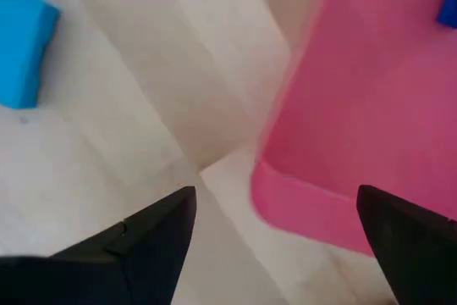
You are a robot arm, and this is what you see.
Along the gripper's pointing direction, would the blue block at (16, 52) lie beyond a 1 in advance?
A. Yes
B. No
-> A.
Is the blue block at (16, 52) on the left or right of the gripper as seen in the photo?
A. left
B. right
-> A.
